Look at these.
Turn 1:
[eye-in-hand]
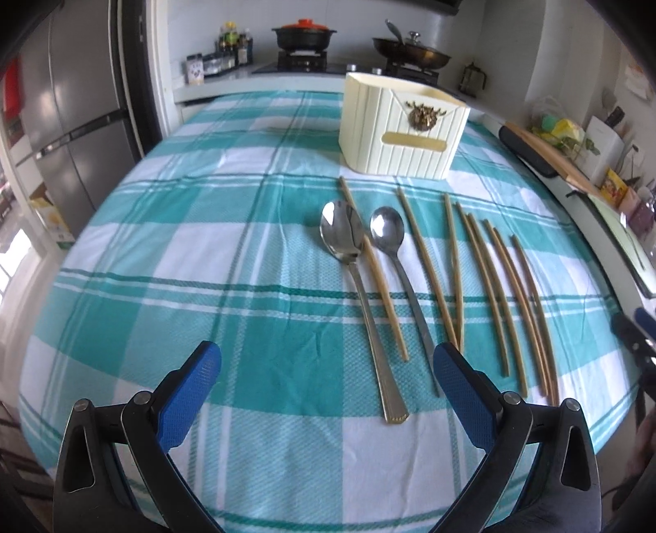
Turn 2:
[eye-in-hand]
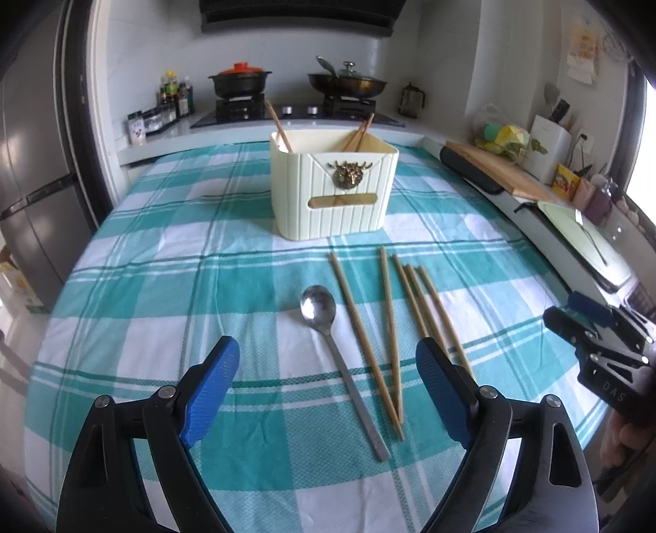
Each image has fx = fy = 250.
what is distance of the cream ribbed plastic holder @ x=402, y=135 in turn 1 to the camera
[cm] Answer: Maybe 27.7cm.
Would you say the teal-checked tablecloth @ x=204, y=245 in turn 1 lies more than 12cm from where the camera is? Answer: yes
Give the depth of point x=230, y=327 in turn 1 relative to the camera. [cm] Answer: 17.6cm or so.
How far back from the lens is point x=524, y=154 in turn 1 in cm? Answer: The depth is 45.1cm.
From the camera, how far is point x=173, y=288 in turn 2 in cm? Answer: Around 26.2cm.
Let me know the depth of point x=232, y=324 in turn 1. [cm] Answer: I'd say 17.7cm.
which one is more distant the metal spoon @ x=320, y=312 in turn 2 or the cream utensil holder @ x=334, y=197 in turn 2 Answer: Looks like the cream utensil holder.
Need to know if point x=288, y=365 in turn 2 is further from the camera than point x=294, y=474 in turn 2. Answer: yes
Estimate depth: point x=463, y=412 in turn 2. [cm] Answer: Depth: 6.4cm.
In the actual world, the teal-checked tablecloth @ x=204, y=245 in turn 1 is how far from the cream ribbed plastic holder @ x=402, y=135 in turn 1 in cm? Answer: roughly 26.4cm
